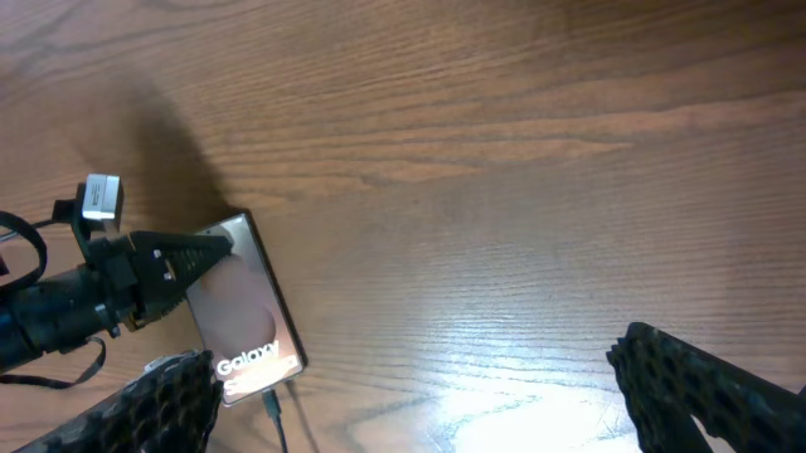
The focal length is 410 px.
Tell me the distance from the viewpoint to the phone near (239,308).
around 15.5 in
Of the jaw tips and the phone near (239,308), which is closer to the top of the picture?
the phone near (239,308)
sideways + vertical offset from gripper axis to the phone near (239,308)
left by 6.1 in, then down by 6.6 in
